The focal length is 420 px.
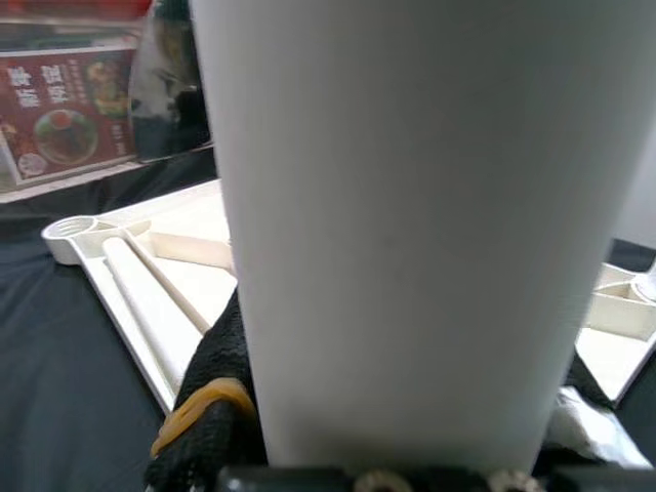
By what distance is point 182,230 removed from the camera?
1.441ft

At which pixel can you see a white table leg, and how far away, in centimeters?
(420, 227), 4.5 centimeters

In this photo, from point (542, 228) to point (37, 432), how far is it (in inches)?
13.09

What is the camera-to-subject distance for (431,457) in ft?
0.20

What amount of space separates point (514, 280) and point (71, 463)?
299mm

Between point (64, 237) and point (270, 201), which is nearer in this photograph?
point (270, 201)

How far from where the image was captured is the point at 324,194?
0.150 ft

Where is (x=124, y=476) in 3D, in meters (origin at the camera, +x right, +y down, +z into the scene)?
(-0.121, 0.136, 0.244)

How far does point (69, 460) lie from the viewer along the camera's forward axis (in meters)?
0.25

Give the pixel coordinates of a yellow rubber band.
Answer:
[196,415]

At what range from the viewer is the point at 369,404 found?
58mm

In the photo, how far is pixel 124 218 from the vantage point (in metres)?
0.46

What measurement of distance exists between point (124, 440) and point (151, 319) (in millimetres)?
86

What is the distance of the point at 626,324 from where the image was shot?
1.056 feet

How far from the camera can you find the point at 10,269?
1.404 ft

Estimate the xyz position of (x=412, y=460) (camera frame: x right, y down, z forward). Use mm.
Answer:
(12, 32, 62)

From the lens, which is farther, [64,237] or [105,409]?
[64,237]

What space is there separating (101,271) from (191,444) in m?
0.38

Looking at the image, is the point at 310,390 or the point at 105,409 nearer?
the point at 310,390
